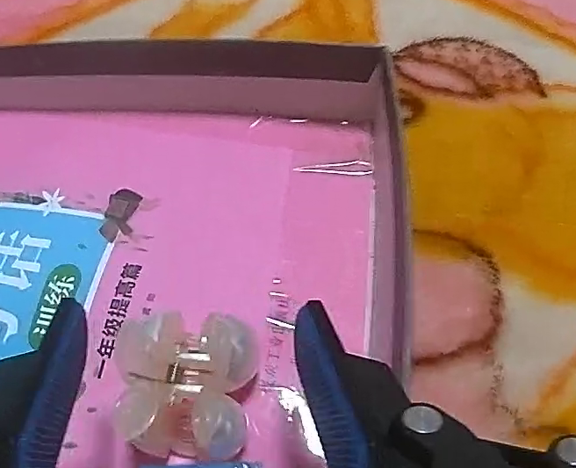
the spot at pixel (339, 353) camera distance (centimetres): 10.3
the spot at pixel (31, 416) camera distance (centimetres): 7.6
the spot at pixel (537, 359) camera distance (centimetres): 16.6
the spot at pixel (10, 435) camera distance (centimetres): 7.1
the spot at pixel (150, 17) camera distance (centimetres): 28.1
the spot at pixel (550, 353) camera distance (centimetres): 16.7
